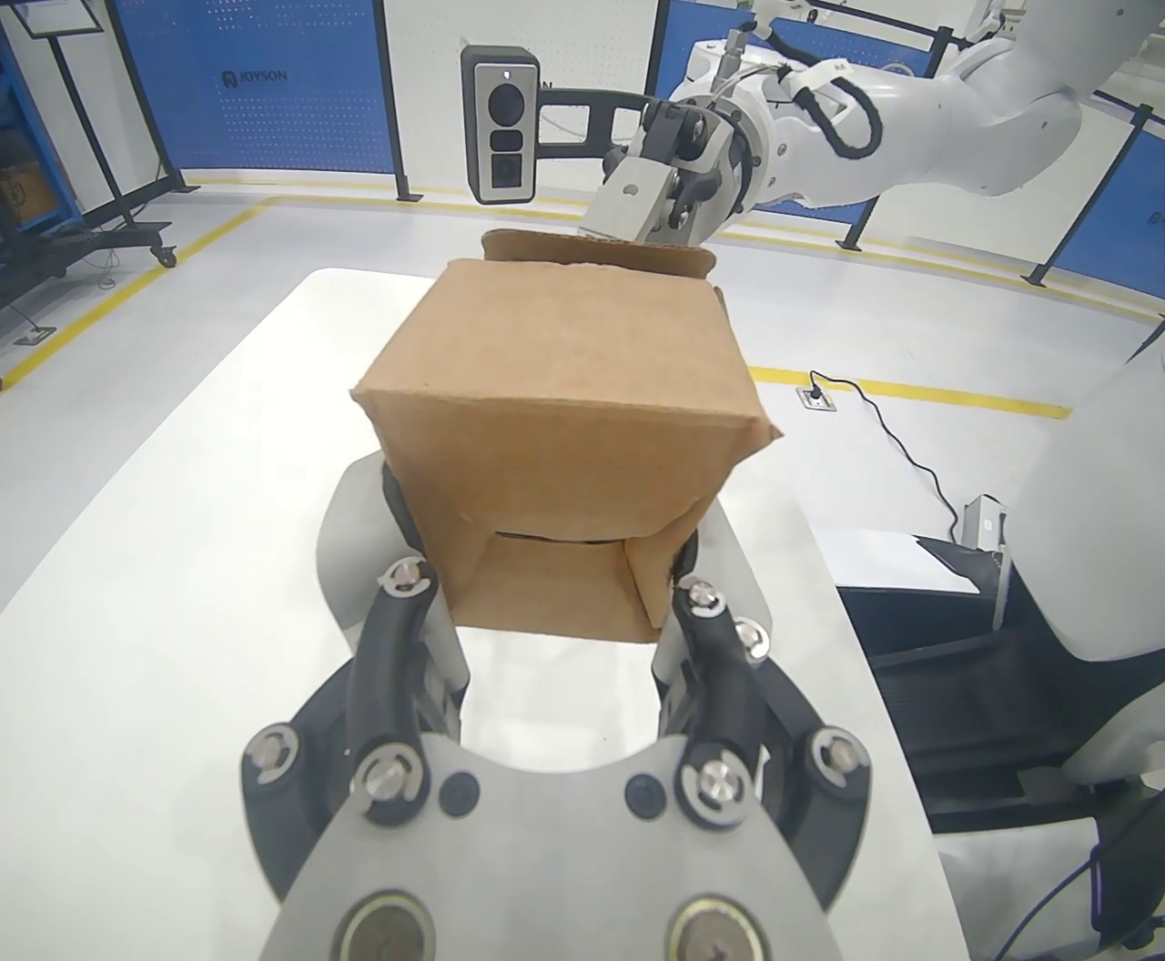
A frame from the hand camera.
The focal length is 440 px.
[request] how big is the carton lengthwise
(Unit: cm)
[reply] 10
[request] Measure the width of the carton from the image. (Unit: cm)
[reply] 7
[request] What distance is the carton from the camera at? (Unit: cm)
[reply] 9
